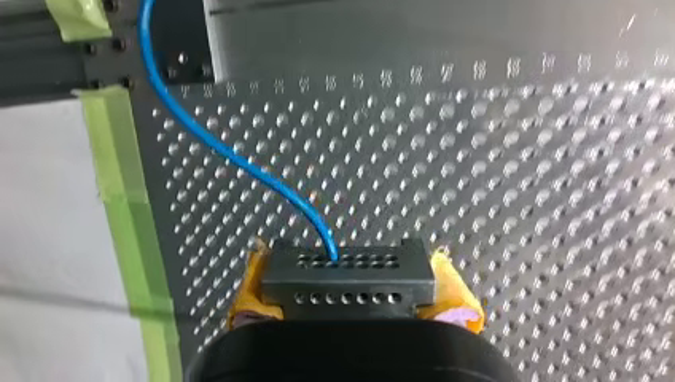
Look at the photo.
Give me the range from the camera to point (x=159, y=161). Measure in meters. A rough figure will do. 0.40 m
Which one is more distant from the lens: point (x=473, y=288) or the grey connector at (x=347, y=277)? Point (x=473, y=288)
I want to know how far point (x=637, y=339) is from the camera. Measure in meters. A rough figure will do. 0.32 m
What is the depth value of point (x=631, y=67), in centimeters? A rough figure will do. 28 cm
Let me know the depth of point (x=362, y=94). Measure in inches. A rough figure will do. 13 in
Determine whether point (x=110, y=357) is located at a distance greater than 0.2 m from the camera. Yes
